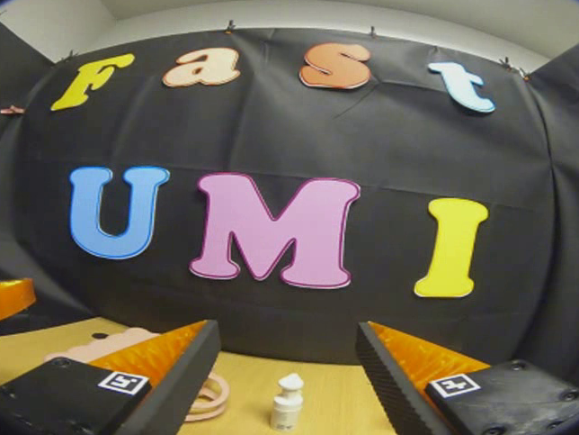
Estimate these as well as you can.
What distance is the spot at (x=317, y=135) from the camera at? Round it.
66 cm
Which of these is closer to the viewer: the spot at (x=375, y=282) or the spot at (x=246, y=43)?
the spot at (x=375, y=282)
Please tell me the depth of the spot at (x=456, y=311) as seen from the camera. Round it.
57 cm
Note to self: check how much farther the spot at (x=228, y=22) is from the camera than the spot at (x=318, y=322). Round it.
30 cm
